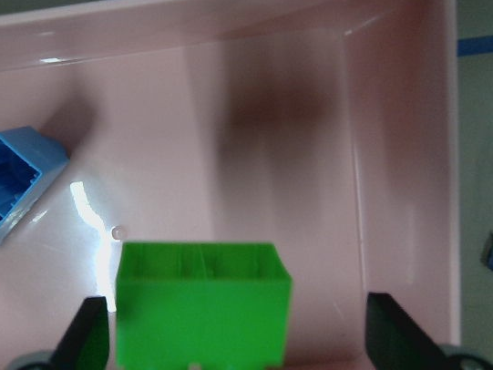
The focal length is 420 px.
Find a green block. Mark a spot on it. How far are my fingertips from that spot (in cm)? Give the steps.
Where the fingertips would meet: pixel (235, 306), depth ≈ 16.0 cm
Green block: pixel (202, 301), depth ≈ 14.4 cm
Forward = object depth - fingertip depth = 14.4 - 16.0 = -1.6 cm
Right of the fingertips ≈ -1.2 cm
Down from the fingertips ≈ -0.8 cm
Distance = sqrt(forward^2 + right^2 + down^2) = sqrt((-1.6)^2 + (-1.2)^2 + (-0.8)^2) = 2.2 cm
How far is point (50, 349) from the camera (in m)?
0.289
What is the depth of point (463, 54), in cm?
25.5
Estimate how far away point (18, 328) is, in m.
0.288
